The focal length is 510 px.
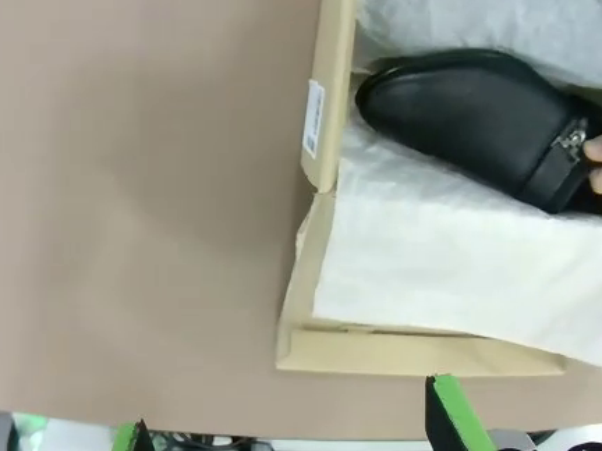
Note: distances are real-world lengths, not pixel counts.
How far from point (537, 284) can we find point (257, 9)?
33.7 cm

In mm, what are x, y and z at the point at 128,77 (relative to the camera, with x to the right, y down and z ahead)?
(-144, -128, 400)

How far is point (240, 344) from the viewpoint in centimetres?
50.6

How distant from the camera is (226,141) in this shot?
43.0 centimetres

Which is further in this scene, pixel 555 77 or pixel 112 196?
pixel 112 196

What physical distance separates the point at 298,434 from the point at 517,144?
15.92 inches

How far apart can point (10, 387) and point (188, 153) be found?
1.175 feet

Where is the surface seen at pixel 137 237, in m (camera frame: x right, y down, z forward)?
(-0.152, 0.010, 0.454)

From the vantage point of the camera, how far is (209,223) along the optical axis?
0.456 metres

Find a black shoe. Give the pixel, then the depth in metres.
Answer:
[471,124], 0.353 metres

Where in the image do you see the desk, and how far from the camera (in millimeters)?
(80, 157), 421 millimeters

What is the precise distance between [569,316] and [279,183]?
31.7 centimetres

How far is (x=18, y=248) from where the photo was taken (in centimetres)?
44.6

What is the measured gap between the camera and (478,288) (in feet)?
1.400

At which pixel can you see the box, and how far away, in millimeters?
(326,74), 323 millimeters

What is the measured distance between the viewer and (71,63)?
15.34 inches

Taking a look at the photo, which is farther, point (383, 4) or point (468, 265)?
point (468, 265)

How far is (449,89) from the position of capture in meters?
0.345

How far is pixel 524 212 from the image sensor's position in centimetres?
34.7

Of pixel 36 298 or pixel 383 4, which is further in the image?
pixel 36 298
